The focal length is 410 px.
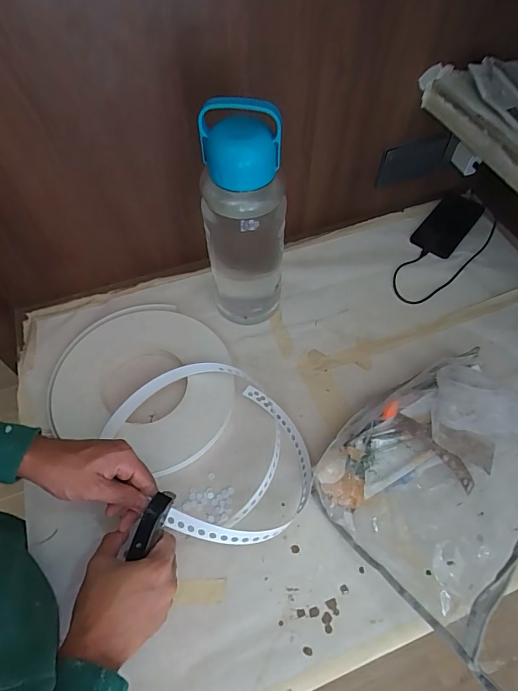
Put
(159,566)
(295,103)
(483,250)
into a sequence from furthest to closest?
1. (483,250)
2. (295,103)
3. (159,566)

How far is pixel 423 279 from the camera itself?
0.686m

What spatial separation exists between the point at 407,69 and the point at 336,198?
8.05 inches

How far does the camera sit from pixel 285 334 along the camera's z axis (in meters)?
0.647

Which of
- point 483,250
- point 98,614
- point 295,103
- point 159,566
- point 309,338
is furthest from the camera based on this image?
point 483,250

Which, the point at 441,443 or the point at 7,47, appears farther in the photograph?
the point at 441,443

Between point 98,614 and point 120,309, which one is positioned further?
point 120,309

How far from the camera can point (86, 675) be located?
0.327 m

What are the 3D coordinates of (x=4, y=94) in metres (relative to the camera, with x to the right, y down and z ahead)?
(-0.264, -0.261, 0.422)

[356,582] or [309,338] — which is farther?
[309,338]

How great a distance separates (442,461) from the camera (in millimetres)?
506

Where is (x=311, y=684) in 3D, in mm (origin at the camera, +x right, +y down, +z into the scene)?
(55, 353, 424)

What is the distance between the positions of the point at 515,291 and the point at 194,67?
0.580 meters

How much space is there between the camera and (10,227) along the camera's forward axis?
54.3 cm

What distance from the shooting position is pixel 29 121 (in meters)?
0.451

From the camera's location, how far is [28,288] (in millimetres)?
634

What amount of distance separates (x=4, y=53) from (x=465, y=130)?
555 mm

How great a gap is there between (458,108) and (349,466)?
0.496m

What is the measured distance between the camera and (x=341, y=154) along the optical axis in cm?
64.7

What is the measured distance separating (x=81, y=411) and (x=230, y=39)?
48.5cm

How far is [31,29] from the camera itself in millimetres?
384

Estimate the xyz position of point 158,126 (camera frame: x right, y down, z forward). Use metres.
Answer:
(-0.123, -0.267, 0.498)

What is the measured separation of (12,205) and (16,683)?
0.498 m
